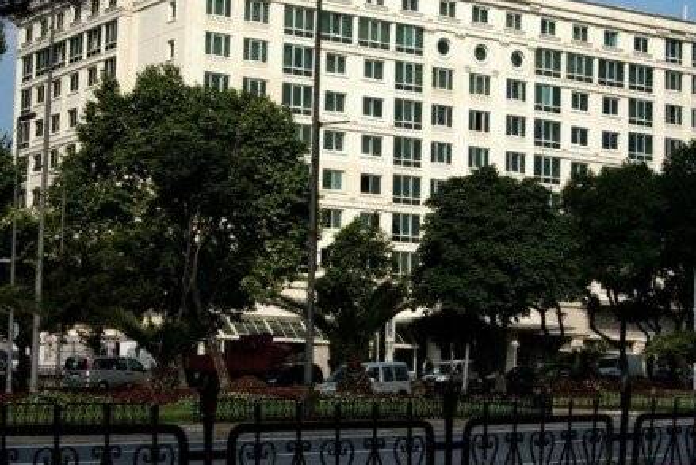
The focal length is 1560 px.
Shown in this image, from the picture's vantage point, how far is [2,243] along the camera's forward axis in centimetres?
5649

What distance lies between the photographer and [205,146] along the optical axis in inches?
2036

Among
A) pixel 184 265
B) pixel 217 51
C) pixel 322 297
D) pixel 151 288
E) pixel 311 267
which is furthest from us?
pixel 217 51

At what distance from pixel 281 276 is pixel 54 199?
10.7 metres

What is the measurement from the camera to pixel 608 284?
6981cm

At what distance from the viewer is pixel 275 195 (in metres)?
53.6

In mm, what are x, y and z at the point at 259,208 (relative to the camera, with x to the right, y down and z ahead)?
(-3022, -810, 53114)

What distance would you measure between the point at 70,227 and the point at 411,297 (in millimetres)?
15656

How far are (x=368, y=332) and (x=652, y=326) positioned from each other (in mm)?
40908

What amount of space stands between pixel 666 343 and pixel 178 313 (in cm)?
1586

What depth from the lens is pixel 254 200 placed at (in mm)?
52735

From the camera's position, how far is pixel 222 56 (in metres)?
79.6

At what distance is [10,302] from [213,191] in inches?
878

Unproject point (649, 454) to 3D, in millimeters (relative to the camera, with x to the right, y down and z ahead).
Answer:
(2214, 1631, 11505)

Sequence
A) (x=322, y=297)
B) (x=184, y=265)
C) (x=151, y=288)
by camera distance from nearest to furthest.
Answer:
(x=151, y=288), (x=184, y=265), (x=322, y=297)

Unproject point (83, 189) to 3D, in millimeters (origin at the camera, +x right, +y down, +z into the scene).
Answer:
(-9502, -1537, 56000)

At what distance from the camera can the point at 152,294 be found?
150 ft

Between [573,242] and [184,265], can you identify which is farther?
[573,242]

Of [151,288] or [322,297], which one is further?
[322,297]

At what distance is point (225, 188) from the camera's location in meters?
51.7

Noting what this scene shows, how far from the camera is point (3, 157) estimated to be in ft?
151

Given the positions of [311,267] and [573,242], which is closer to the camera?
[311,267]

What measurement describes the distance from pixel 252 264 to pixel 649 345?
13783 mm
